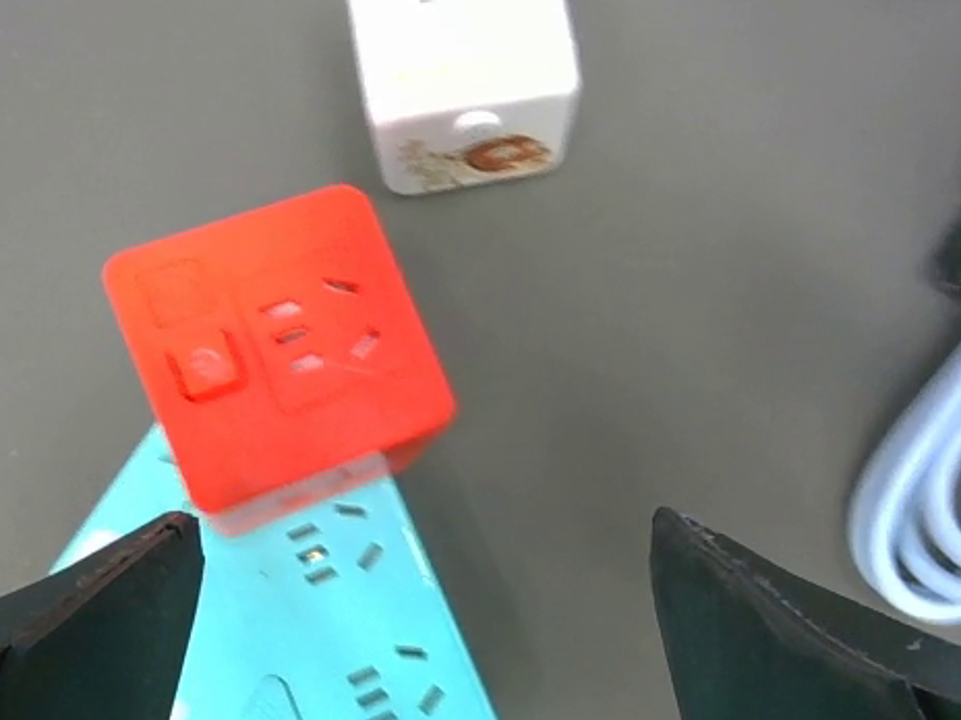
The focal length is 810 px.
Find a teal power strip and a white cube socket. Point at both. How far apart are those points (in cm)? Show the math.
Teal power strip: at (330, 665), depth ≈ 21.4 cm
White cube socket: at (458, 11), depth ≈ 21.1 cm
Difference across the image ≈ 17.6 cm
Depth difference = 21.4 − 21.1 = 0.3 cm
Straight-line distance = √(difference across the image² + depth difference²) = √(17.6² + 0.3²) = 17.6 cm
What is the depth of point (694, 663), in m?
0.12
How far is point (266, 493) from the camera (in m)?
0.17
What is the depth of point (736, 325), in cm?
25.3
